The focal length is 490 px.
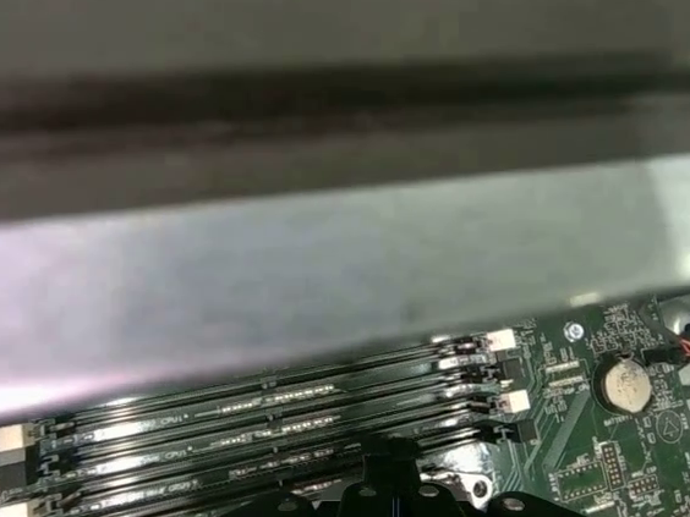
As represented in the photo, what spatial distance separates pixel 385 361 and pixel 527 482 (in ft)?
0.228

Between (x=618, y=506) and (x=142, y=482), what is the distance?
0.170m

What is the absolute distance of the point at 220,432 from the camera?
0.156 meters

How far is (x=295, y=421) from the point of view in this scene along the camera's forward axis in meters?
0.161

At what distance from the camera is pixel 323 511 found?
0.106 m

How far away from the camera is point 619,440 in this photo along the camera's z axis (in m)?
0.182

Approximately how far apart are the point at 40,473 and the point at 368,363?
0.336 ft

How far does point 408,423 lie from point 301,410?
3.7 centimetres

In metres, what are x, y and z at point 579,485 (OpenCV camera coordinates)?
(0.088, 0.085, 0.175)

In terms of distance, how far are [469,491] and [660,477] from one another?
3.20 inches

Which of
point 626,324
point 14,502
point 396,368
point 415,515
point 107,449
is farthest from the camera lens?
point 626,324

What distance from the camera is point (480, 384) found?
6.68 inches

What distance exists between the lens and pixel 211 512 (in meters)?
0.151

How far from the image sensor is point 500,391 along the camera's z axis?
162 millimetres

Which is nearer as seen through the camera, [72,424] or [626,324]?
[72,424]

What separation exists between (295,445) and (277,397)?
17 mm

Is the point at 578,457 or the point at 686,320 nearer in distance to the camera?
the point at 578,457

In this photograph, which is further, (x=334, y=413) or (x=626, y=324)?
(x=626, y=324)

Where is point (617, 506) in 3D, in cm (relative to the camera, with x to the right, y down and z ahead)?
(10.3, 9.4, 17.6)

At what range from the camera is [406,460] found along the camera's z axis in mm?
131

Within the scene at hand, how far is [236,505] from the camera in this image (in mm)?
153

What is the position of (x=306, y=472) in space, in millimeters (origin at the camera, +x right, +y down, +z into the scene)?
(-13, 71, 158)

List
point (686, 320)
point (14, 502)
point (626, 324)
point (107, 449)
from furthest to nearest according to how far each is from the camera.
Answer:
point (686, 320) → point (626, 324) → point (107, 449) → point (14, 502)
